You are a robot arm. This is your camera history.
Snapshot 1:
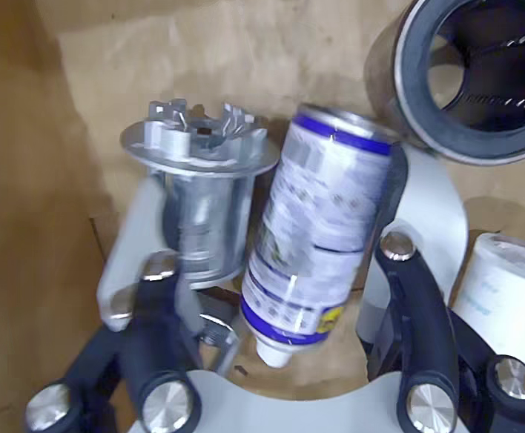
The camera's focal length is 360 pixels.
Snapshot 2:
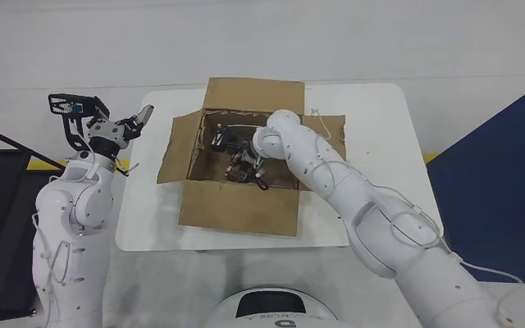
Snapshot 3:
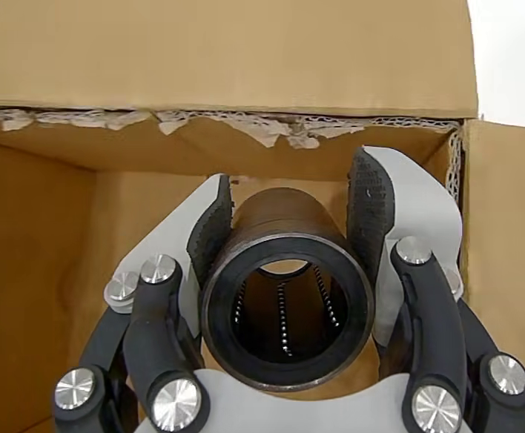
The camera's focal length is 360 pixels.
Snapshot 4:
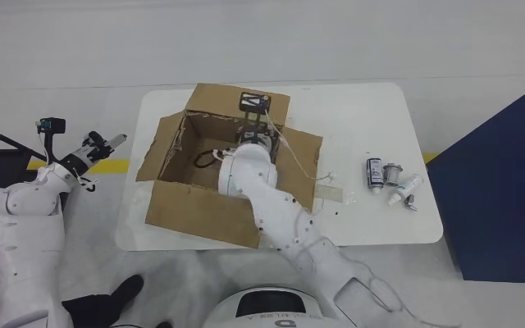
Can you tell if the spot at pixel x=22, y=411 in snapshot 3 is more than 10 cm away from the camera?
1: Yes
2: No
1

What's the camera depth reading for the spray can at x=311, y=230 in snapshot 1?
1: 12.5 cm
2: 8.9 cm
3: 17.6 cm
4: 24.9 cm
1

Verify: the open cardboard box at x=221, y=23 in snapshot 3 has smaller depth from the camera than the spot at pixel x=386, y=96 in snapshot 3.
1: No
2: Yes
1

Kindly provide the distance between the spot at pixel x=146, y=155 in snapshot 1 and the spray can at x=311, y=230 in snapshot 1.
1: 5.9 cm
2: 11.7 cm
1

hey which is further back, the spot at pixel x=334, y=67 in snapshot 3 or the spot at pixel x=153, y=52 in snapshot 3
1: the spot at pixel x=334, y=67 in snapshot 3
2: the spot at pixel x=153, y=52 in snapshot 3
2

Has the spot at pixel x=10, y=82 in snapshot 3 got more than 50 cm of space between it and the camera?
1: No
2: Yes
1

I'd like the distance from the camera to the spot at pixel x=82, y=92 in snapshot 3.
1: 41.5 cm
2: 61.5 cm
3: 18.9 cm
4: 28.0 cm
3

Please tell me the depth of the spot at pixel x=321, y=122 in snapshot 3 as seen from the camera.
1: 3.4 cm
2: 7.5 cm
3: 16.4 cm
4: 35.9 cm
3

